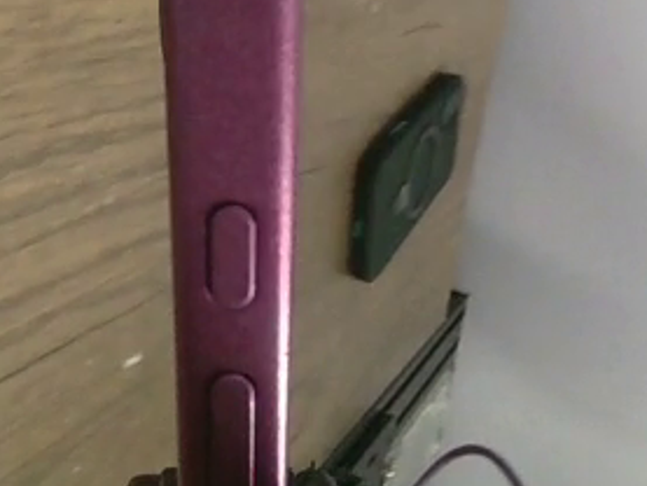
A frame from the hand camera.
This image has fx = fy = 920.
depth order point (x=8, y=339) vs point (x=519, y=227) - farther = Point (x=519, y=227).
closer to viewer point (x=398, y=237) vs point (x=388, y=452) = Point (x=398, y=237).
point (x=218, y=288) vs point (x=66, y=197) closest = Point (x=218, y=288).
